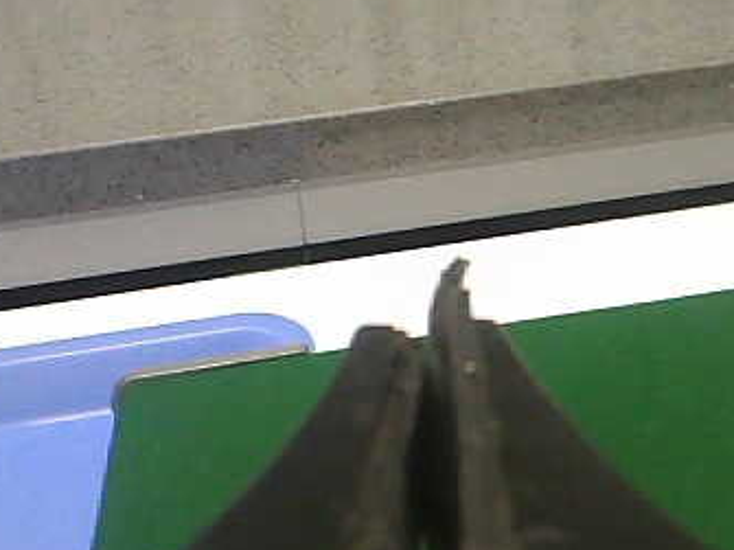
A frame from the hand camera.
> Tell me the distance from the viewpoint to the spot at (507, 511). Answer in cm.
About 8cm.
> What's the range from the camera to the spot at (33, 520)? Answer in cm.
Approximately 48cm.
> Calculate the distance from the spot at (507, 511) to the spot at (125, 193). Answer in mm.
That's roughly 533mm.
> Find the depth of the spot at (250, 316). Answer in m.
The depth is 0.53m.
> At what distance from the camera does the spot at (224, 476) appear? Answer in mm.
Its depth is about 394mm.
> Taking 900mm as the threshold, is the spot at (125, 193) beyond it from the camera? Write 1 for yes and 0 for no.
0
